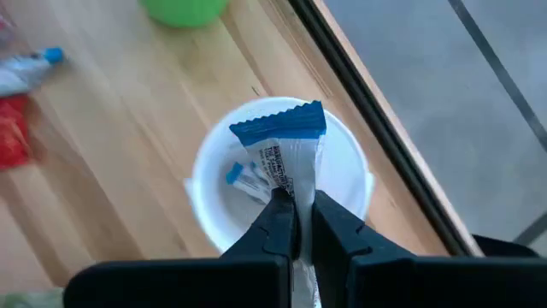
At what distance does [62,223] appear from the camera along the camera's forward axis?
0.299 m

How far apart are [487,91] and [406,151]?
1.476 meters

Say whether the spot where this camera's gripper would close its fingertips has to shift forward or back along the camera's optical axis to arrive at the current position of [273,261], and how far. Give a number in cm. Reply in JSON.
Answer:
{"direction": "back", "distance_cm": 7.4}

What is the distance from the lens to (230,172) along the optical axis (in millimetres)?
293

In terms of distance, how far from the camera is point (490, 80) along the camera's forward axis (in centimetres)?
147.1

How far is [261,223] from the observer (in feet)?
0.247

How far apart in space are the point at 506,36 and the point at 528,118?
0.469 m

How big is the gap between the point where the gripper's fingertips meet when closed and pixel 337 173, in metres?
0.171

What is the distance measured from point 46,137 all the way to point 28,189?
0.059 metres

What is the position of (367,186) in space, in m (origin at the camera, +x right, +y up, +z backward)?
(0.076, -0.027, -0.241)

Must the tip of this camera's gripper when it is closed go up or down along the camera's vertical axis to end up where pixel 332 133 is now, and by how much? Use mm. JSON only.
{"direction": "up", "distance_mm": 38}

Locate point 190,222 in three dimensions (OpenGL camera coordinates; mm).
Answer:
(-104, -78, -322)

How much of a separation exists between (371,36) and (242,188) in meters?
1.318

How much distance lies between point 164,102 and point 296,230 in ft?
0.986

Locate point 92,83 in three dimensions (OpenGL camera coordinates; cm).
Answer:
(-21.8, 8.3, -32.2)

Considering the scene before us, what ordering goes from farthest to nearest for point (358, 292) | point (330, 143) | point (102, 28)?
point (102, 28)
point (330, 143)
point (358, 292)

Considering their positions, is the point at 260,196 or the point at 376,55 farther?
the point at 376,55

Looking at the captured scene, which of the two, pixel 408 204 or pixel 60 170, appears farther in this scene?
pixel 408 204

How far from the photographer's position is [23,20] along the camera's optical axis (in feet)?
1.042

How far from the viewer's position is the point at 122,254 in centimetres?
30.6

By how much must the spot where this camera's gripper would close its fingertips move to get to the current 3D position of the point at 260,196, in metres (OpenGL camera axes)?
(-0.032, -0.029, -0.210)

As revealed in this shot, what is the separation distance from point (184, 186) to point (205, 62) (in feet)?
0.507

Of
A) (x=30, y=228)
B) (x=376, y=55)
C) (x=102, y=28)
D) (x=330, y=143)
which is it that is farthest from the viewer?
(x=376, y=55)

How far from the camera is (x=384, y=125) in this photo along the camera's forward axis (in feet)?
1.216

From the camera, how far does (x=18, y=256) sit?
0.945ft

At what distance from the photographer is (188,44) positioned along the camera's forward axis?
346 mm

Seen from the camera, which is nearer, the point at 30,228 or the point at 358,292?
the point at 358,292
